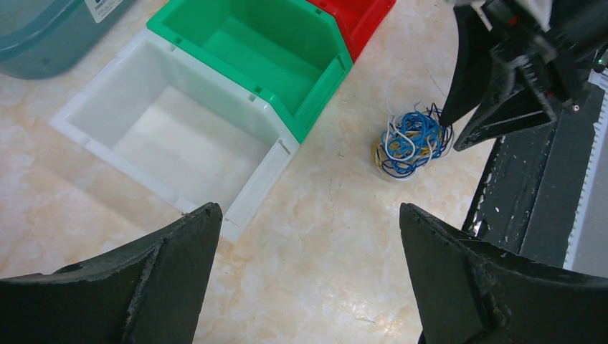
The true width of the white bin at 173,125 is 11.8 cm.
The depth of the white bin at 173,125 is 34.4 cm.
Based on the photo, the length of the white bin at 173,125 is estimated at 18.3 cm.
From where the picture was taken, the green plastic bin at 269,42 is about 38.8 cm away.
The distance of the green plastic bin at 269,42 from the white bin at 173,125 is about 15.6 cm.
